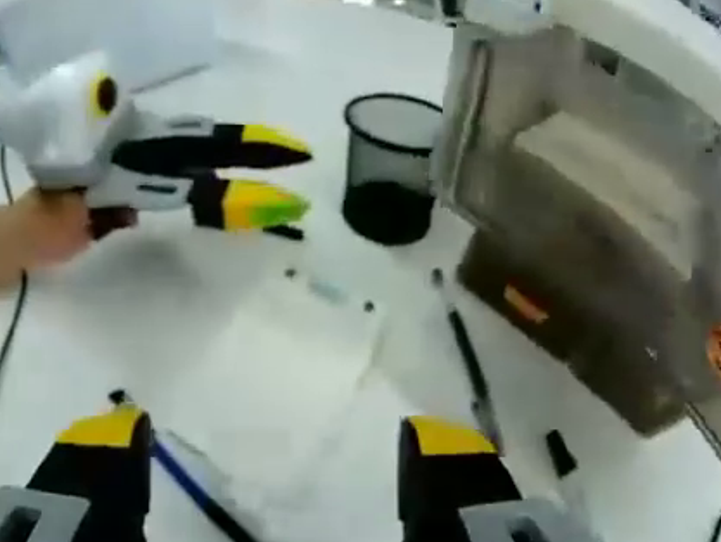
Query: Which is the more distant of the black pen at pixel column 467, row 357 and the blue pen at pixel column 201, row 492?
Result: the black pen
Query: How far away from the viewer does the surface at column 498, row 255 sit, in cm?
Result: 23.5 cm
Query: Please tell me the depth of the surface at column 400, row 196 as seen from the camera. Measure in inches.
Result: 10.5 in
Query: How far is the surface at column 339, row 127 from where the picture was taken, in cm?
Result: 42.2 cm
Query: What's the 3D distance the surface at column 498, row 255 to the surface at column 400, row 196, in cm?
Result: 8.4 cm
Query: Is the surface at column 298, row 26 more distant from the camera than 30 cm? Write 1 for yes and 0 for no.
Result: 1
